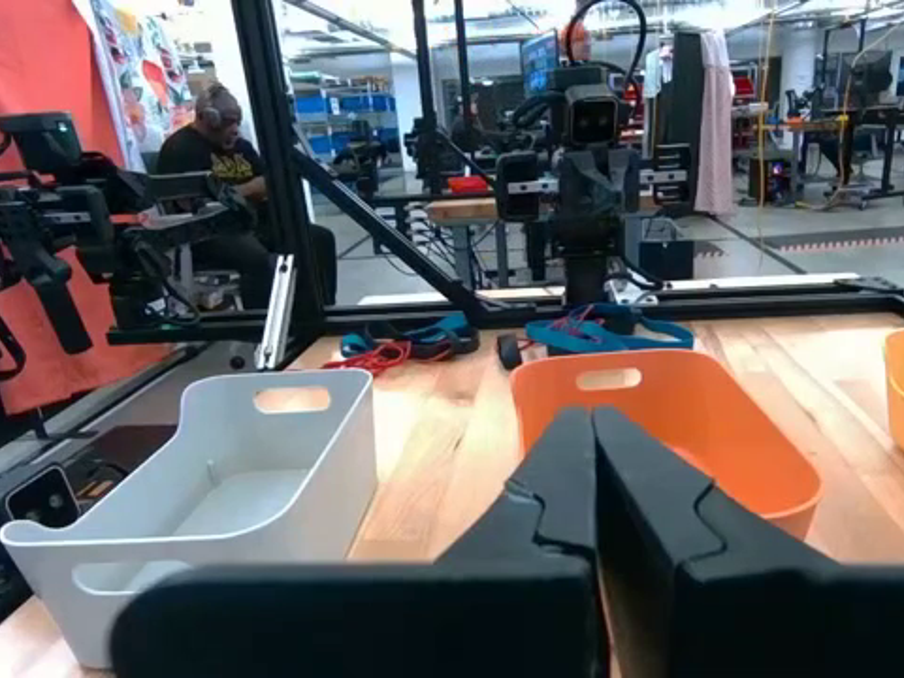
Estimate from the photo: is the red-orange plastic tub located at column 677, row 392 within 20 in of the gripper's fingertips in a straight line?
Yep
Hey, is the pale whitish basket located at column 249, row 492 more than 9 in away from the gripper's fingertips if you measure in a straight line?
Yep
